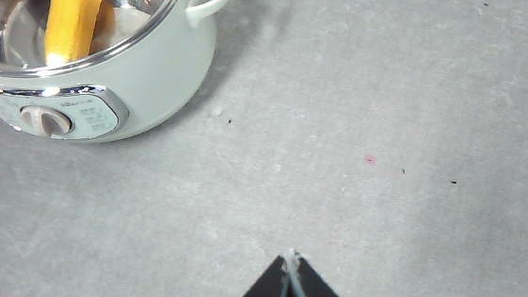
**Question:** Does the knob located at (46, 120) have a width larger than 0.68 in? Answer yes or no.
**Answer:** yes

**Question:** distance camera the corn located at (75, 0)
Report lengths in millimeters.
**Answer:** Maybe 413 mm.

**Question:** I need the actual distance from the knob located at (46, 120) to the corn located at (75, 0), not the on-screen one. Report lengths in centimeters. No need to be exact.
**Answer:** About 13 cm.

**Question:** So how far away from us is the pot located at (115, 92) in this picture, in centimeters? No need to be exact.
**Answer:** It's 37 cm away.

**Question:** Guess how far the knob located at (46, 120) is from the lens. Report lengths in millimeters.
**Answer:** 367 mm or so.

